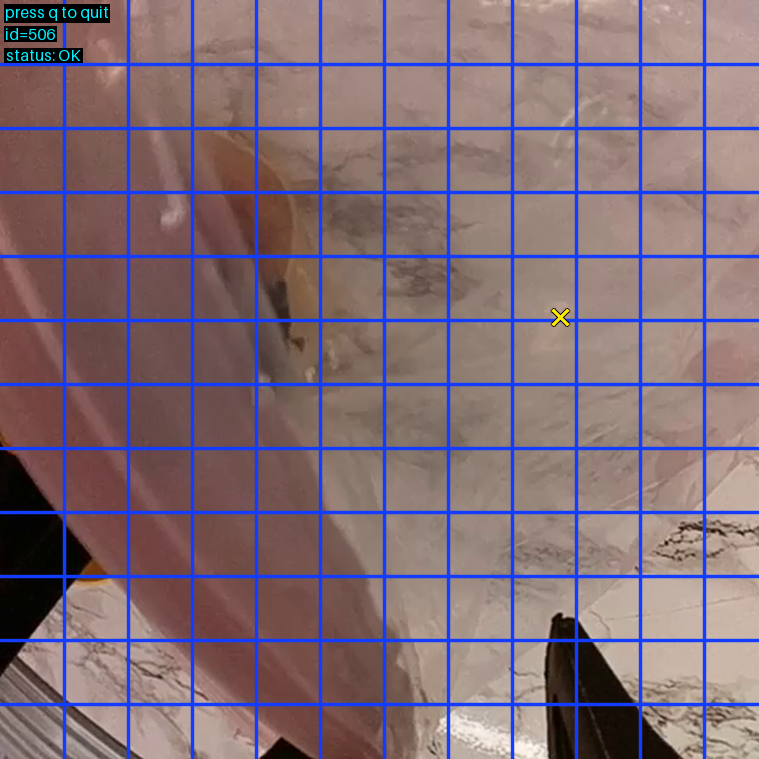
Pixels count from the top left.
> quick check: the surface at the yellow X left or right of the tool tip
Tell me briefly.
The answer is right.
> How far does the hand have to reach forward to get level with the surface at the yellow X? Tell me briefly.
Something like 24.0 cm.
